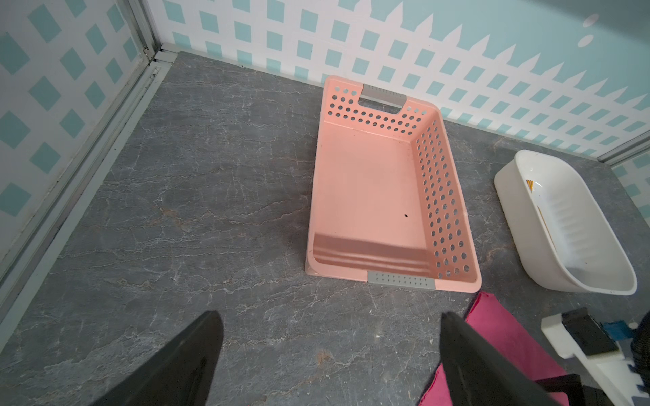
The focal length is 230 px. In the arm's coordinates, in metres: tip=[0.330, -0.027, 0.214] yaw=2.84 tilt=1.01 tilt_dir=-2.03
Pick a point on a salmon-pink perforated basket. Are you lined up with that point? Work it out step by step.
Salmon-pink perforated basket: at (391, 234)
Where the gripper would land if it went straight down: (284, 334)
Error right in the image ≈ 0.155 m
Error up in the image ≈ 0.128 m
Image right, in the arm's axes = (cos(yaw), sin(yaw)) = (cos(2.84), sin(2.84)) = (-0.955, 0.297)
Image up, in the arm's axes = (-sin(yaw), cos(yaw)) = (-0.297, -0.955)
Move = error right · image right + error up · image up = 0.155 · (-0.955, 0.297) + 0.128 · (-0.297, -0.955) = (-0.186, -0.076) m
New position = tip + move = (0.330, -0.027) + (-0.186, -0.076) = (0.144, -0.103) m
Length of the move = √((-0.186)² + (-0.076)²) = 0.201 m
Lined up (within 0.02 m)? 0.201 ≥ 0.02, so no
